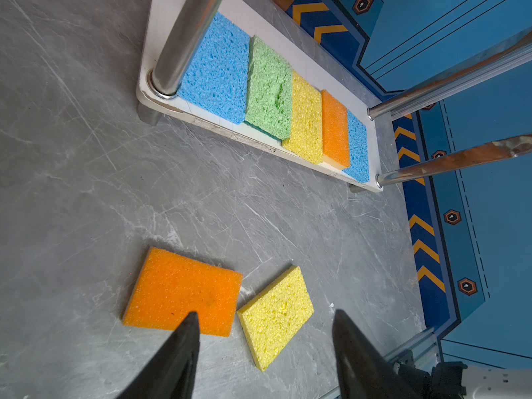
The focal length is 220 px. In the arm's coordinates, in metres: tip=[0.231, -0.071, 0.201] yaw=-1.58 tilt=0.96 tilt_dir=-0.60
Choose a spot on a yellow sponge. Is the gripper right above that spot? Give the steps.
Yellow sponge: at (274, 315)
Going straight down, the gripper lands at: (155, 292)
Gap right in the picture ~ 0.161 m
Gap up in the picture ~ -0.040 m
Picture right, in the arm's axes = (cos(yaw), sin(yaw)) = (cos(-1.58), sin(-1.58)) = (-0.009, -1.000)
Picture up, in the arm's axes = (-sin(yaw), cos(yaw)) = (1.000, -0.009)
Move = gap right * picture right + gap up * picture up = 0.161 * (-0.009, -1.000) + (-0.040) * (1.000, -0.009) = (-0.041, -0.161) m
Target = tip + move = (0.231, -0.071) + (-0.041, -0.161) = (0.190, -0.232) m
Distance to move = sqrt((-0.041)**2 + (-0.161)**2) = 0.166 m
Lined up (within 0.02 m)? 0.166 >= 0.02, so no
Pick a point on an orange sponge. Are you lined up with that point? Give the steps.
Orange sponge: at (181, 286)
Going straight down, the gripper lands at: (155, 292)
Gap right in the picture ~ 0.025 m
Gap up in the picture ~ 0.004 m
Picture right, in the arm's axes = (cos(yaw), sin(yaw)) = (cos(-1.58), sin(-1.58)) = (-0.009, -1.000)
Picture up, in the arm's axes = (-sin(yaw), cos(yaw)) = (1.000, -0.009)
Move = gap right * picture right + gap up * picture up = 0.025 * (-0.009, -1.000) + 0.004 * (1.000, -0.009) = (0.004, -0.025) m
Target = tip + move = (0.231, -0.071) + (0.004, -0.025) = (0.235, -0.096) m
Distance to move = sqrt(0.004**2 + (-0.025)**2) = 0.025 m
Lined up (within 0.02 m)? 0.025 >= 0.02, so no
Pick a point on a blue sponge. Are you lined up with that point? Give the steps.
Blue sponge: at (214, 80)
Going straight down, the gripper lands at: (155, 292)
Gap right in the picture ~ 0.019 m
Gap up in the picture ~ 0.204 m
Picture right, in the arm's axes = (cos(yaw), sin(yaw)) = (cos(-1.58), sin(-1.58)) = (-0.009, -1.000)
Picture up, in the arm's axes = (-sin(yaw), cos(yaw)) = (1.000, -0.009)
Move = gap right * picture right + gap up * picture up = 0.019 * (-0.009, -1.000) + 0.204 * (1.000, -0.009) = (0.204, -0.021) m
Target = tip + move = (0.231, -0.071) + (0.204, -0.021) = (0.435, -0.092) m
Distance to move = sqrt(0.204**2 + (-0.021)**2) = 0.205 m
Lined up (within 0.02 m)? 0.205 >= 0.02, so no
